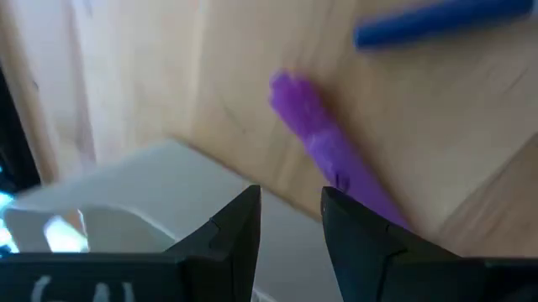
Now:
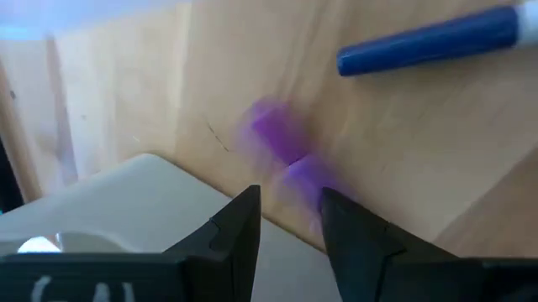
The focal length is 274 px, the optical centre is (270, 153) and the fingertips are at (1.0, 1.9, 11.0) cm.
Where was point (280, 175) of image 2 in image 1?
[297, 152]
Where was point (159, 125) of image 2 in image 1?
[176, 109]
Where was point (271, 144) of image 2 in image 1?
[289, 120]
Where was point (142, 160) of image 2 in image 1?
[159, 144]
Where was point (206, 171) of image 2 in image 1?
[222, 153]
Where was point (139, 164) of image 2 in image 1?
[157, 148]
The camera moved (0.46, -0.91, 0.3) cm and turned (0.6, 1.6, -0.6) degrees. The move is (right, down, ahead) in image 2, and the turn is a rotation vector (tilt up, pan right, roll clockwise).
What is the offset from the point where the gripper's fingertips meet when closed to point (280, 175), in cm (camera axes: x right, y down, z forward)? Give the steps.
In image 1: (297, 152)
Lens distortion: small
With the camera's turn undone = (297, 152) rotated by (-0.6, -1.6, 0.6) degrees = (289, 155)
Parallax in y = 155 − 175 = -20 px
Pixels from centre = 155 − 153 = 2 px
Depth = (focal length × move down − pixels from centre × move ahead) ÷ parallax = (274 × (-0.91) − 2 × 0.3) ÷ (-20) = (-249.34 − 0.6) ÷ (-20) = -249.94 ÷ (-20) = 12.5 cm
Right of the camera = (x − centre x) × depth ÷ focal length = (280 − 270) × 12.5 ÷ 274 = 0.5 cm
Down from the camera = (y − centre y) × depth ÷ focal length = (175 − 153) × 12.5 ÷ 274 = 1.0 cm
From the fingertips = (right, down, depth) − fingertips = (0.5, 1.0, 12.5) − (1.0, 1.9, 11.0) = (-0.5, -0.9, 1.5) cm
Is that point where the fingertips would close? no
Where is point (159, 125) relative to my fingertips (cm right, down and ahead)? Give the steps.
In image 1: (176, 109)
Lens distortion: small
With the camera's turn undone = (176, 109) rotated by (-0.6, -1.6, 0.6) degrees = (168, 110)
Parallax in y = 110 − 125 = -15 px
Pixels from centre = 110 − 153 = -43 px
Depth = (focal length × move down − pixels from centre × move ahead) ÷ parallax = (274 × (-0.91) − (-43) × 0.3) ÷ (-15) = (-249.34 − (-12.9)) ÷ (-15) = -236.44 ÷ (-15) = 15.8 cm
Right of the camera = (x − centre x) × depth ÷ focal length = (159 − 270) × 15.8 ÷ 274 = -6.4 cm
Down from the camera = (y − centre y) × depth ÷ focal length = (125 − 153) × 15.8 ÷ 274 = -1.6 cm
From the fingertips = (right, down, depth) − fingertips = (-6.4, -1.6, 15.8) − (1.0, 1.9, 11.0) = (-7.4, -3.5, 4.8) cm
Is that point where the fingertips would close? no
